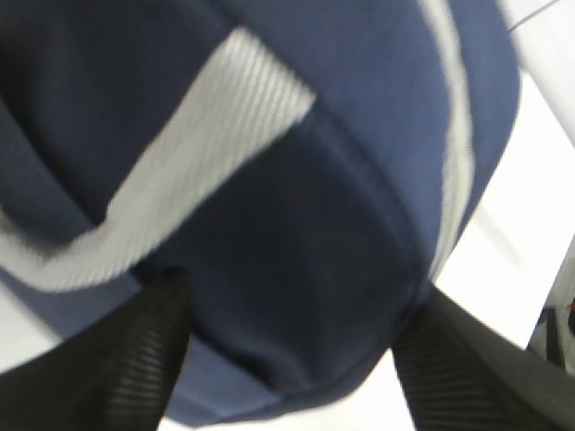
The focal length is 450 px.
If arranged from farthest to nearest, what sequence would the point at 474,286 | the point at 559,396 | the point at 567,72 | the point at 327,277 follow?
the point at 567,72 → the point at 474,286 → the point at 327,277 → the point at 559,396

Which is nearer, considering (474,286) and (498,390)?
(498,390)

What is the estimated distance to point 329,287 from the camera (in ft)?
0.343

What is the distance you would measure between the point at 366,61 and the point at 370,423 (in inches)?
12.54

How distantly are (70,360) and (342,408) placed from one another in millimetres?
295

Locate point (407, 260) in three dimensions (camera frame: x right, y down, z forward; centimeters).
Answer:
(2.6, 1.0, 9.8)

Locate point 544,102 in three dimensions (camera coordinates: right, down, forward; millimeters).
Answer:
(374, -165, 663)

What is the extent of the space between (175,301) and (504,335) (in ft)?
1.412

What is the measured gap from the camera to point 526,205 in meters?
0.546

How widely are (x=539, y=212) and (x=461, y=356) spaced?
54.9 cm

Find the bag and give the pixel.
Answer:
(296, 225)

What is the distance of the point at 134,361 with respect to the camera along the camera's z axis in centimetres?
8.3

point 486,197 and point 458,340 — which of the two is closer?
point 458,340

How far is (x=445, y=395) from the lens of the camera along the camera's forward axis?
89 mm

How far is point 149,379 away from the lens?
3.64 inches

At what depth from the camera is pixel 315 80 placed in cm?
8.4

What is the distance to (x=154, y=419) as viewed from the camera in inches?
3.86

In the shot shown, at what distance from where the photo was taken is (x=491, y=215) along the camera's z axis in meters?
0.500
